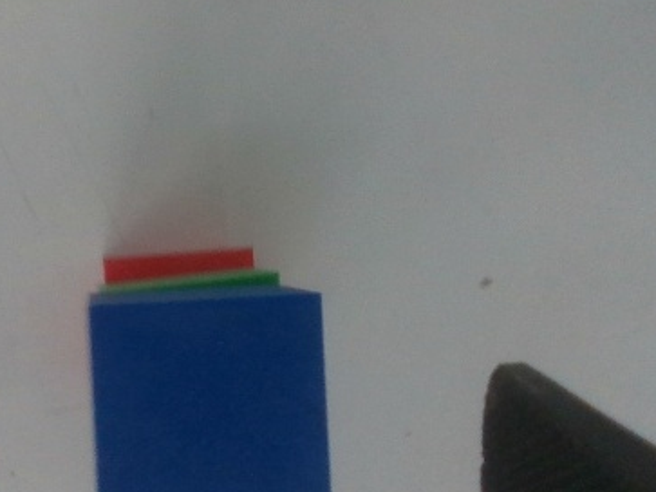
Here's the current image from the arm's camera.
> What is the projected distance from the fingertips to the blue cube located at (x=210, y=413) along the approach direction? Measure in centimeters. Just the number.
5.3
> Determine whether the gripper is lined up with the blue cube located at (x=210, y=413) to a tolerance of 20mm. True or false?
false
